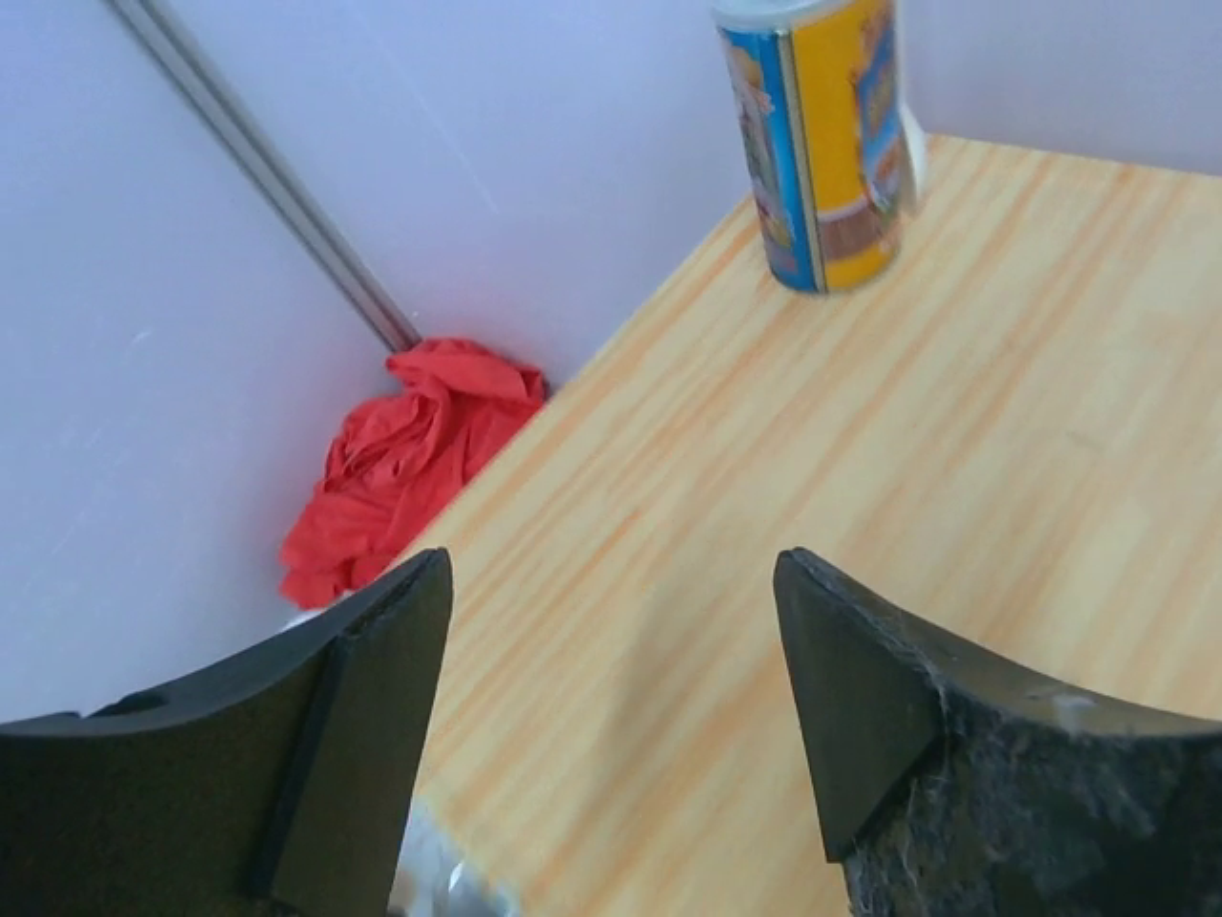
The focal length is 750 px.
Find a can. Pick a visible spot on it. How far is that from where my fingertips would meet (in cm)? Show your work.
Where the fingertips would meet: at (614, 560), depth ~ 14.9 cm
Can: at (812, 62), depth ~ 26.7 cm
Ahead = object depth - fingertip depth = 26.7 - 14.9 = 11.8 cm
Right of the fingertips ~ 7.1 cm
Down from the fingertips ~ -16.5 cm
Total distance = sqrt(ahead**2 + right**2 + down**2) = sqrt(11.8**2 + 7.1**2 + (-16.5)**2) = 21.5 cm
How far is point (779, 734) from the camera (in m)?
0.256
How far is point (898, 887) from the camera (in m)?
0.087
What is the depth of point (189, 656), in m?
0.730
